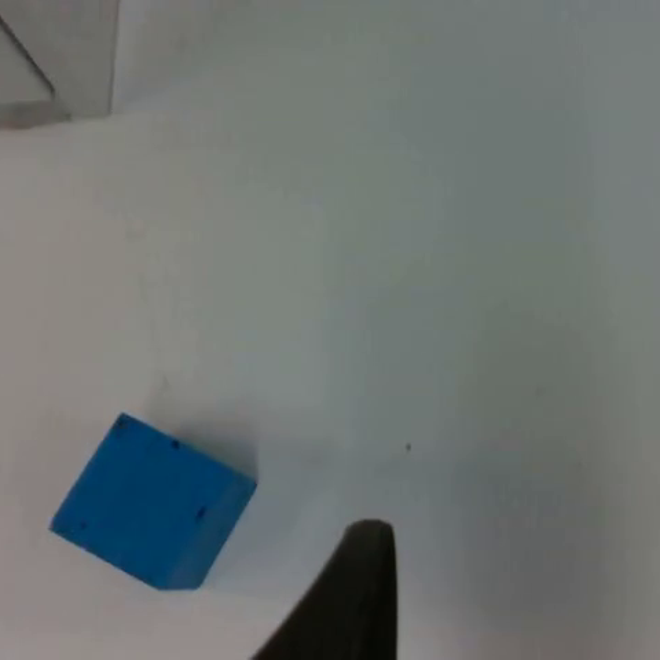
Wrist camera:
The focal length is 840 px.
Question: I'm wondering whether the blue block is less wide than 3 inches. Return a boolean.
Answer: True

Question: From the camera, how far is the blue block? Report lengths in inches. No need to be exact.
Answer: 12 inches.

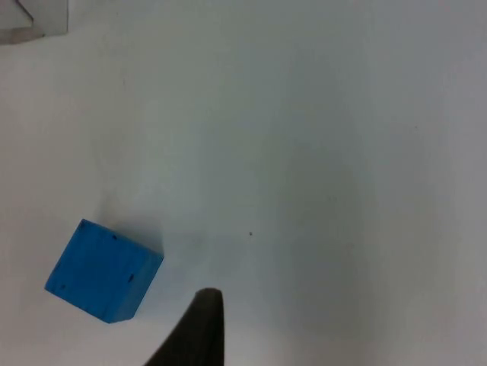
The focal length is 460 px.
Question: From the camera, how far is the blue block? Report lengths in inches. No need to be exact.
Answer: 12 inches.

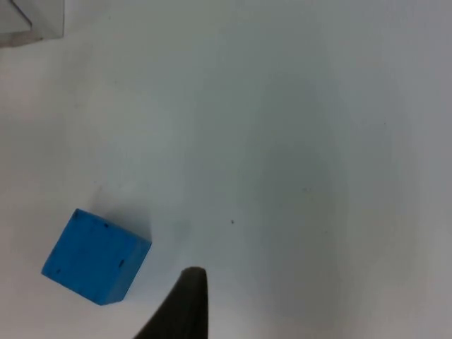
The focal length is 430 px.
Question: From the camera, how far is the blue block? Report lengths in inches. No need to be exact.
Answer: 12 inches.

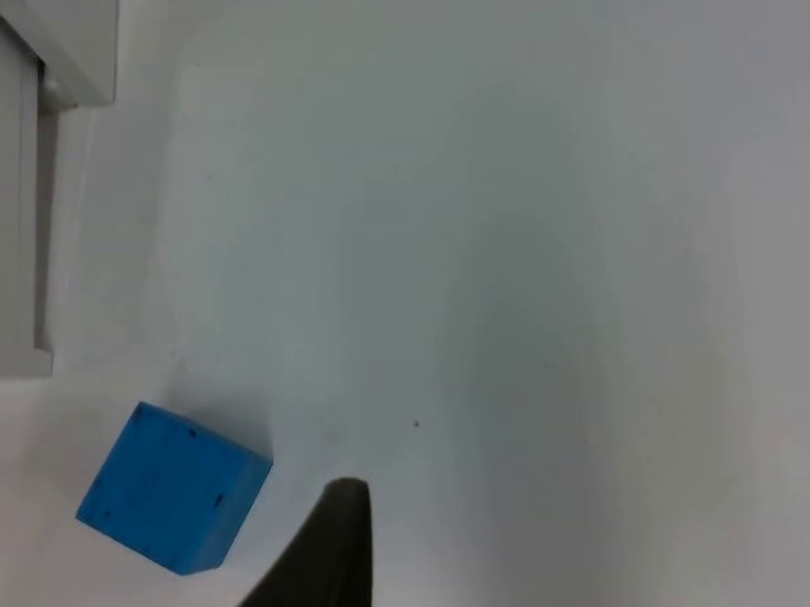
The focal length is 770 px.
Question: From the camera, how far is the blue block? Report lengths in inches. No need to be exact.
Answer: 12 inches.

